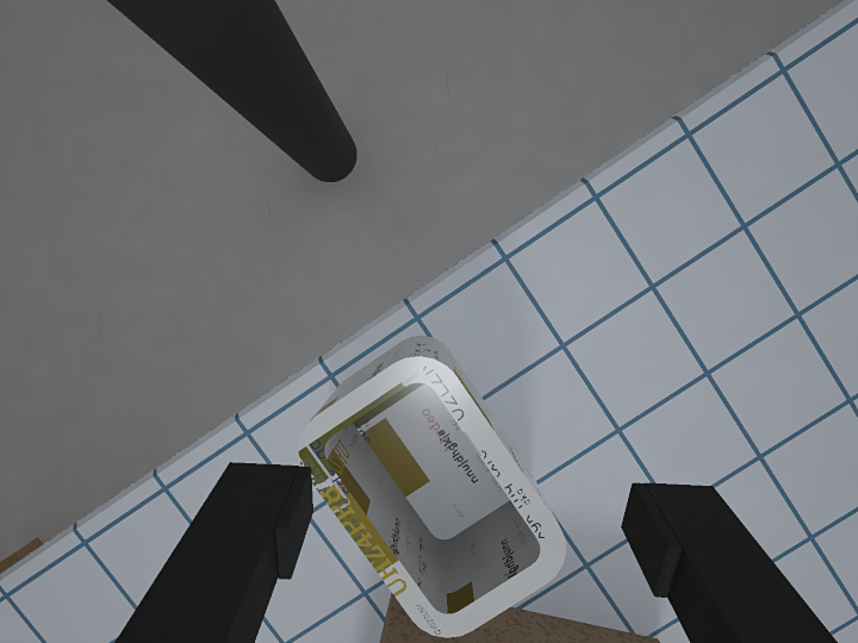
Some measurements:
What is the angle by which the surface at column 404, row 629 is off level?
approximately 90 deg

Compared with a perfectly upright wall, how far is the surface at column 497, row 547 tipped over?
approximately 0 deg

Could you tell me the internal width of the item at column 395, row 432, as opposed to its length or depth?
approximately 3.5 centimetres

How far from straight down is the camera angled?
approximately 5 deg

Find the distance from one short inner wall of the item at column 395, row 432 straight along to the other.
approximately 6.2 centimetres

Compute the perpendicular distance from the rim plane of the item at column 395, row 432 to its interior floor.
approximately 3.8 centimetres

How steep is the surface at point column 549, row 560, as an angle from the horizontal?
approximately 0 deg

